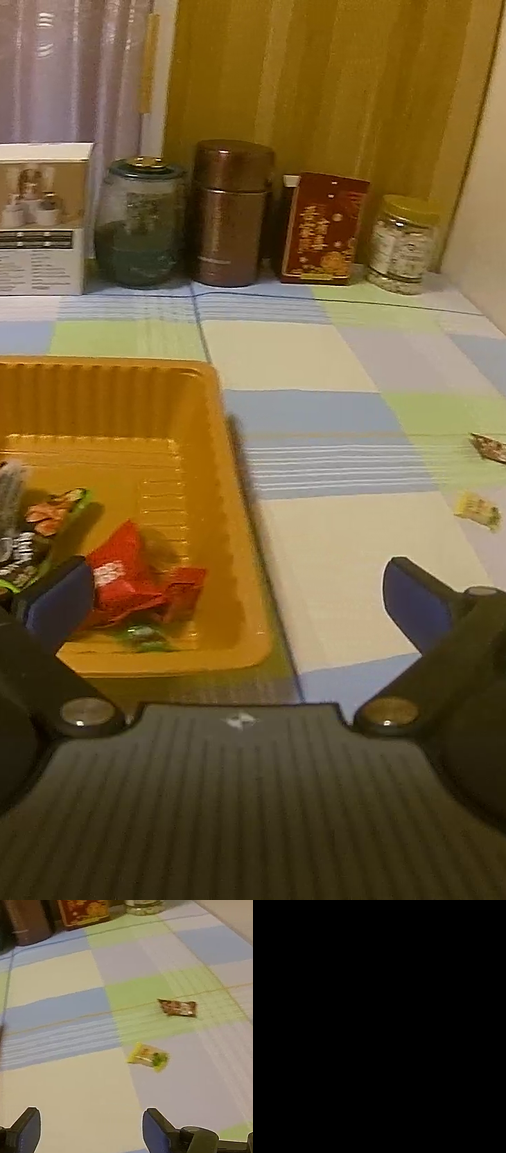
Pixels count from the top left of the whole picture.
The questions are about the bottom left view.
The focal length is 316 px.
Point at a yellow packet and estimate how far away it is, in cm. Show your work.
Pixel: (148, 1056)
Edges: (131, 1051), (167, 1063)
Span in pixels = √((167 - 131)² + (1063 - 1051)²) = 38 px
True span ≈ 4.7 cm
Distance = focal length · true span / span in pixels = 316 · 4.7 / 38 = 39.1 cm
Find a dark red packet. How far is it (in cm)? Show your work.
Pixel: (178, 1007)
Edges: (159, 1006), (197, 1010)
Span in pixels = √((197 - 159)² + (1010 - 1006)²) = 38 px
True span ≈ 5.2 cm
Distance = focal length · true span / span in pixels = 316 · 5.2 / 38 = 43.2 cm
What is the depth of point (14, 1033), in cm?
46.4
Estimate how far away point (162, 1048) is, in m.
0.382
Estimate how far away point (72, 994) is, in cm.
51.0
